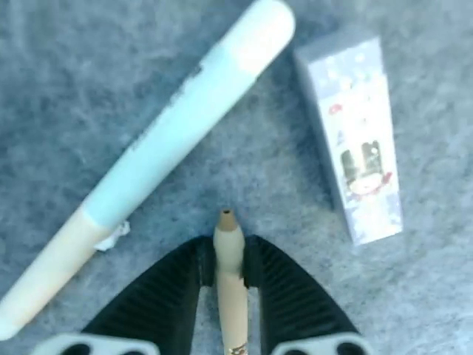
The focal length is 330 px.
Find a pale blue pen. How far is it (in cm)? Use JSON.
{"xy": [170, 125], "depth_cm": 8.1}
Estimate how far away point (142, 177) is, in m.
0.087
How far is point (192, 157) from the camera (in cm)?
9.6
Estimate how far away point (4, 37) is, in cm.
7.3
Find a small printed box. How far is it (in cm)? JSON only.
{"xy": [355, 140], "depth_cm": 8.2}
